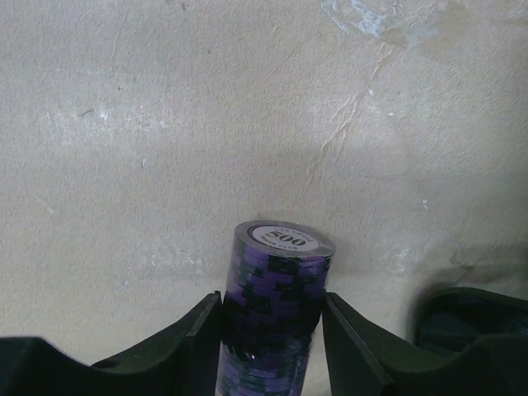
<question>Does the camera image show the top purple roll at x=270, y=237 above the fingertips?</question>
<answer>yes</answer>
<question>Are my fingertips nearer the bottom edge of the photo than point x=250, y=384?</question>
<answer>no</answer>
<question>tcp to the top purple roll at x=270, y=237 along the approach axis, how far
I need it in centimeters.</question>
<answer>1.0</answer>
